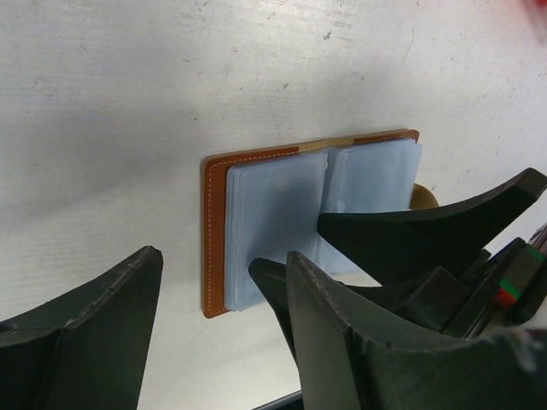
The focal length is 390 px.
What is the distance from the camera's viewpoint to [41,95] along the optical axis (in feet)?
0.466

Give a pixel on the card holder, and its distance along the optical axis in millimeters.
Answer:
[216,228], 213 millimeters

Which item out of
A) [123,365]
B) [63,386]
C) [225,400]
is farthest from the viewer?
[225,400]

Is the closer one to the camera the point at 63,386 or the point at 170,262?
the point at 63,386

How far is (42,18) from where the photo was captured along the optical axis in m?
0.132

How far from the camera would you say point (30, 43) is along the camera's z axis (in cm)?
13.3

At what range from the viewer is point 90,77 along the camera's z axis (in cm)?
14.9

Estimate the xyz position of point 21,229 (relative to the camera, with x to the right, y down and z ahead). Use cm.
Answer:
(-11.0, 1.1, 15.7)

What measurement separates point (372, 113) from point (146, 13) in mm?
150

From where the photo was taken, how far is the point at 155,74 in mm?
164

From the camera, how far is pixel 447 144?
0.311m

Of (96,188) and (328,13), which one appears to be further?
(328,13)

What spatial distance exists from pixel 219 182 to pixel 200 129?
0.029m

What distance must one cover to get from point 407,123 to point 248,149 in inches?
4.93

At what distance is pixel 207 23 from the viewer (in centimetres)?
16.8

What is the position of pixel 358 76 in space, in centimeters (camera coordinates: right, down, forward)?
(4.8, -7.4, 23.0)

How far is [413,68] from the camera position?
25.3cm

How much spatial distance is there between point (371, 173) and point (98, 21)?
0.180 m
